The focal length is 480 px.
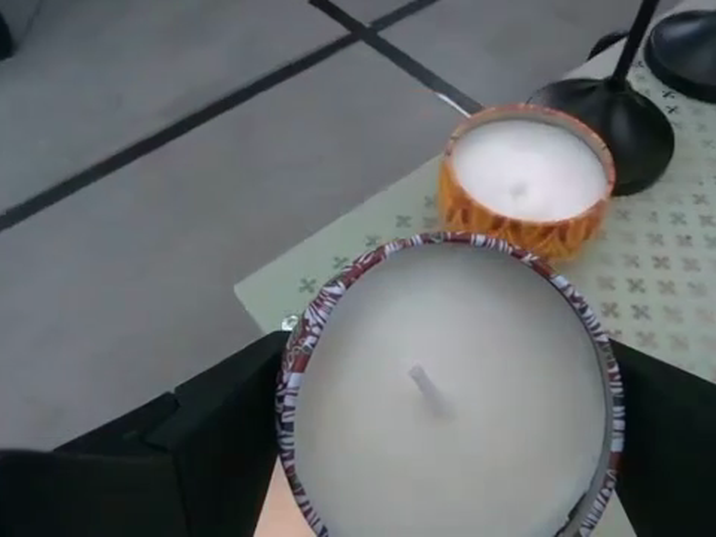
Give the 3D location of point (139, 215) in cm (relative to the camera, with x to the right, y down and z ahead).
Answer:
(-70.2, -17.1, 160.9)

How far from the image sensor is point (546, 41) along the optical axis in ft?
6.564

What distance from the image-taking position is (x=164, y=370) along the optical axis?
127.4cm

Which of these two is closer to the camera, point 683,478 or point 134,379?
point 683,478

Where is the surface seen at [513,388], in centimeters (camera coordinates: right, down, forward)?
(2.8, 2.2, 8.6)

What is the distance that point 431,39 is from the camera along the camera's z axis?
6.815 ft

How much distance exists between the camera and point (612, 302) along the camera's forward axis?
0.182 m

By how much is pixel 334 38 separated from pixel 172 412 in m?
2.325

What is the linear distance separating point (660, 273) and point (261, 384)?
0.171 m

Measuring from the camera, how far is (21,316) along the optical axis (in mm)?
1411

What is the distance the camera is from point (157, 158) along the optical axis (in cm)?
176.6

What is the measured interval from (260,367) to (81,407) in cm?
136.8

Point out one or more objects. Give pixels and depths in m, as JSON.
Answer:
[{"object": "orange candle tin", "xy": [525, 178], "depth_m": 0.173}, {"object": "round wall", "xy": [293, 391], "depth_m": 0.082}, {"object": "patterned tin", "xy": [449, 396], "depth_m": 0.086}]

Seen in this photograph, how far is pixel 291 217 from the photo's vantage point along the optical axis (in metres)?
1.542

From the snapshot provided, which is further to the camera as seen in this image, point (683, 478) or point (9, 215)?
point (9, 215)

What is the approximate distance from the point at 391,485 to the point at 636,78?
25.6 cm

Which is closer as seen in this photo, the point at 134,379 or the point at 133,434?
the point at 133,434

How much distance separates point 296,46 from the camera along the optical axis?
2.137m
